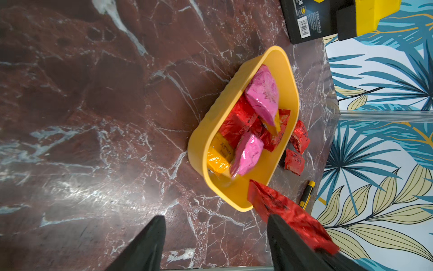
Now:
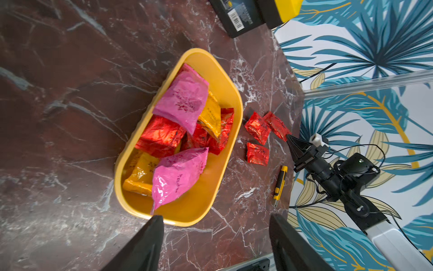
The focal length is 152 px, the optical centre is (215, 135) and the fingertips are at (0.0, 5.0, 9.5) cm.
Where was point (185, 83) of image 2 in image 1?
[266, 76]
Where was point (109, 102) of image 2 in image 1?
[193, 81]
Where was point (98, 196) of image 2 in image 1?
[170, 164]
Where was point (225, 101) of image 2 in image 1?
[283, 102]
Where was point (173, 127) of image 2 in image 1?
[247, 115]
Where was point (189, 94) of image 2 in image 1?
[269, 87]
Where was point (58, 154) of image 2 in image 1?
[152, 118]
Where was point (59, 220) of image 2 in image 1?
[141, 176]
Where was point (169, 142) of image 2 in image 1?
[241, 128]
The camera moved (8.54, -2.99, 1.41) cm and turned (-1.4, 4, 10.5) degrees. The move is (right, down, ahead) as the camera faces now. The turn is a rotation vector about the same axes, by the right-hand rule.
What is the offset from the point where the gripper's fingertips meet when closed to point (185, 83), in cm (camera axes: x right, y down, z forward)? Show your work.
Same point in image 1: (266, 76)
Lens distortion: small
With the camera's turn undone = (266, 76) rotated by (1.4, -4, -10.5) degrees = (243, 66)
Disparity in x = 243 - 185 = 58 px
Pixels from centre = 243 - 215 = 28 px
Depth = (focal length * move right - pixels from centre * move ahead) / disparity = (152 * 8.54 - 28 * 1.41) / 58 = (1298.08 - 39.48) / 58 = 1258.6 / 58 = 21.7 cm
Right of the camera ≈ -4.3 cm
Down from the camera ≈ -6.9 cm
Offset = (right, down, depth) - fingertips = (-4.3, -6.9, 21.7) - (0.0, 5.0, 9.5) = (-4.3, -11.9, 12.2) cm
Is that point where the fingertips would close? no
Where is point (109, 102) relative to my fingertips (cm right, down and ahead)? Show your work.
Same point in image 1: (193, 81)
Lens distortion: small
With the camera's turn undone = (193, 81) rotated by (1.4, -4, -10.5) degrees = (172, 82)
Disparity in x = 172 - 109 = 63 px
Pixels from centre = 172 - 215 = -43 px
Depth = (focal length * move right - pixels from centre * move ahead) / disparity = (152 * 8.54 - (-43) * 1.41) / 63 = (1298.08 - (-60.63)) / 63 = 1358.71 / 63 = 21.6 cm
Right of the camera ≈ -15.2 cm
Down from the camera ≈ -4.3 cm
Offset = (right, down, depth) - fingertips = (-15.2, -4.3, 21.6) - (0.0, 5.0, 9.5) = (-15.2, -9.3, 12.1) cm
Is that point where the fingertips would close? no
